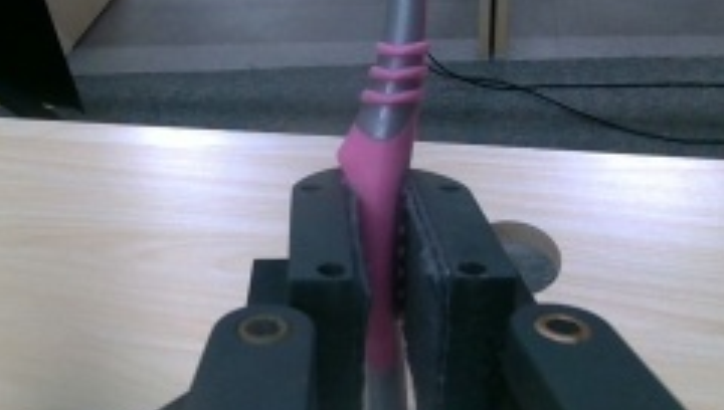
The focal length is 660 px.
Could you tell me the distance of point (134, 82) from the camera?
65.34 inches

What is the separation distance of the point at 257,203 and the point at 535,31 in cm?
140.1

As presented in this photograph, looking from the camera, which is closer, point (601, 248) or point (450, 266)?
point (450, 266)

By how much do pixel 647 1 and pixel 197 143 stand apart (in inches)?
60.84

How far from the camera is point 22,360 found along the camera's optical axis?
0.334 m

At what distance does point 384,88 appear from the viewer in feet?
0.308

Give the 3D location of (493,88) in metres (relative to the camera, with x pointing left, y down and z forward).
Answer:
(-0.295, -0.265, 1.505)

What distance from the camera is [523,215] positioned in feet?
1.212

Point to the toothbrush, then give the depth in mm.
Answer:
(396, 97), 94 mm

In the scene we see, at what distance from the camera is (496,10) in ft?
4.913

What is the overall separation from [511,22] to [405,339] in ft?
5.531

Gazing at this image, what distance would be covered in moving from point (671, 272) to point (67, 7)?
185.9 cm

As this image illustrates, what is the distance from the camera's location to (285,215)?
0.388m

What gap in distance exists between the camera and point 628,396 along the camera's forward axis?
6.2 cm

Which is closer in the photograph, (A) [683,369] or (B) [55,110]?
(A) [683,369]

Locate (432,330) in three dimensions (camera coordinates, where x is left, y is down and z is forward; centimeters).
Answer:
(-0.9, 1.5, 8.2)

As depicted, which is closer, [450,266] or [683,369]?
[450,266]

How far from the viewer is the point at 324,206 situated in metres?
0.094
